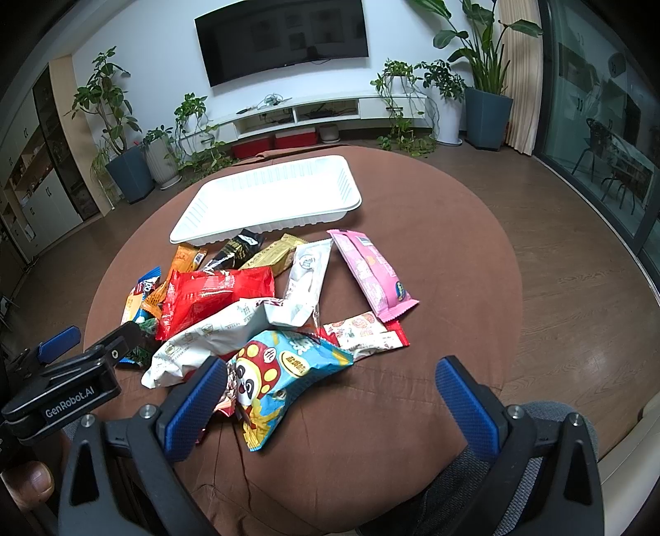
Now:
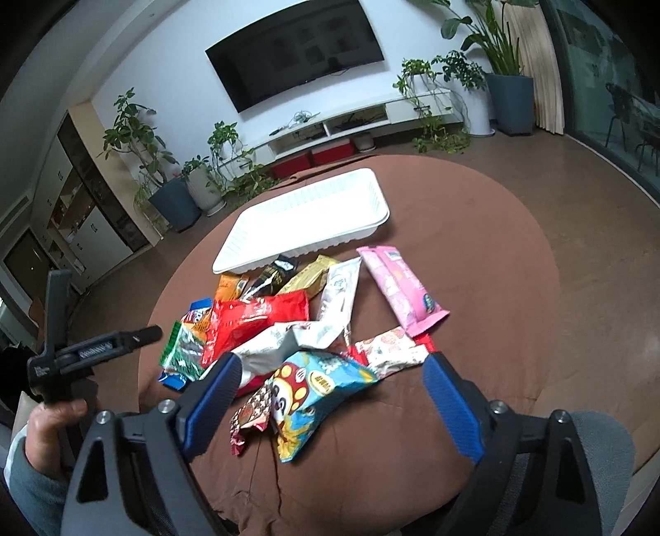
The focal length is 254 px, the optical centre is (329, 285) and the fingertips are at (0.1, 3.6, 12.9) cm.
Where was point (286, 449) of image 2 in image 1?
[254, 437]
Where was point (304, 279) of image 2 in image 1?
[269, 256]
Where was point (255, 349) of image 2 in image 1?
[220, 325]
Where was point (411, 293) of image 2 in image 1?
[384, 279]
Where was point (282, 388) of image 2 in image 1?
[248, 369]
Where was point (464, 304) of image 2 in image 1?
[432, 296]
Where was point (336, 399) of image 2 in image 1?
[306, 383]
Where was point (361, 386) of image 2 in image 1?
[335, 369]
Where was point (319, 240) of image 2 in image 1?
[285, 219]
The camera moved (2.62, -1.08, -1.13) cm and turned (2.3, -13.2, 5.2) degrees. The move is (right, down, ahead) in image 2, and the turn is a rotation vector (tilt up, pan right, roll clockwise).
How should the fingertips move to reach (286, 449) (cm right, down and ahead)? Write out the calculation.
Match in image 1: (254, 437)
Lens distortion: too large to triangulate
Depth by eye ~ 17.2 cm
Right of the camera ~ -3.4 cm
Down from the camera ~ 13.2 cm
Offset = (right, down, depth) - fingertips = (-3.4, 13.2, 17.2) - (0.1, 3.6, 12.9) = (-3.5, 9.6, 4.3) cm
Would closing now pinch that exact spot? no
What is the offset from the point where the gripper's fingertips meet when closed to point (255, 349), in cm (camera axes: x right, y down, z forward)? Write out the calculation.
Match in image 1: (220, 325)
Lens distortion: too large to triangulate
Depth by eye ~ 21.2 cm
Right of the camera ~ -6.5 cm
Down from the camera ~ 5.7 cm
Offset = (right, down, depth) - fingertips = (-6.5, 5.7, 21.2) - (0.1, 3.6, 12.9) = (-6.6, 2.1, 8.3) cm
Would closing now pinch that exact spot? no
